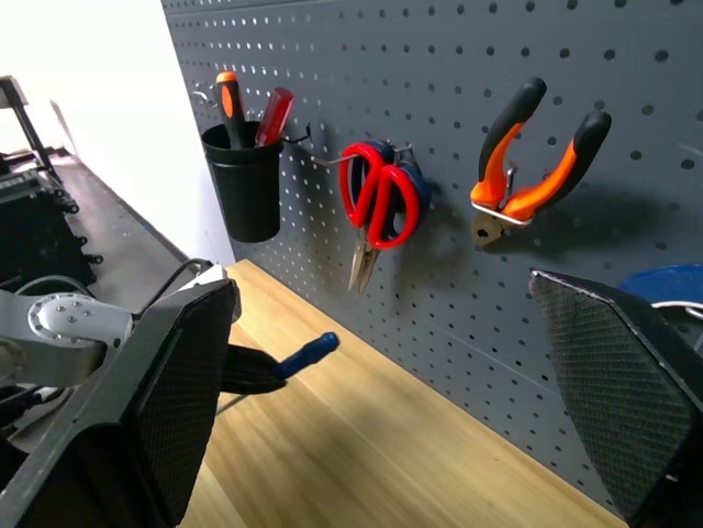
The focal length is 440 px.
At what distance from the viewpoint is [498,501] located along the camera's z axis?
380mm

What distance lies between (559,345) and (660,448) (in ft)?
0.102

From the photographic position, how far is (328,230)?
1.715 ft

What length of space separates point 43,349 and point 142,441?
30.5 centimetres

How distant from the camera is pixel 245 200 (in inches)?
17.83

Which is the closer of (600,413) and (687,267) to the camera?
(600,413)

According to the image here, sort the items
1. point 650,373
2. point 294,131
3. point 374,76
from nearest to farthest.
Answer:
point 650,373 → point 374,76 → point 294,131

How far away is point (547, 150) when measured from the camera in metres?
0.264

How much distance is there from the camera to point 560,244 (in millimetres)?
287

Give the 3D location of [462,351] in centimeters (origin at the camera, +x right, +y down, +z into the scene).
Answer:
(12.1, 9.1, 42.8)

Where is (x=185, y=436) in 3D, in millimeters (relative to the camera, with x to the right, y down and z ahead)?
(-27, 30, 72)

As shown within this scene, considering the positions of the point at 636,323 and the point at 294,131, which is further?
the point at 294,131

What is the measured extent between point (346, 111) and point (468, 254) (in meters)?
0.171

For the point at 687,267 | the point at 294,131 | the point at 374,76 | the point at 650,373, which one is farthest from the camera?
the point at 294,131

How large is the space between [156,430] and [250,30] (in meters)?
0.478

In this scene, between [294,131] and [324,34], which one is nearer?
[324,34]

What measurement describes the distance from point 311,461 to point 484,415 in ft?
0.612

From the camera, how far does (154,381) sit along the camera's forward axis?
6.4cm

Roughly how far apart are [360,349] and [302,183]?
227 mm

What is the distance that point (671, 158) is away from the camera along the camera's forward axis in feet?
0.720

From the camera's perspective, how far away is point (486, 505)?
0.378m

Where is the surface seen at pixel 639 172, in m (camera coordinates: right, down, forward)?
(0.165, -0.049, 0.232)

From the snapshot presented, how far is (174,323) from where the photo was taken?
7.3 cm
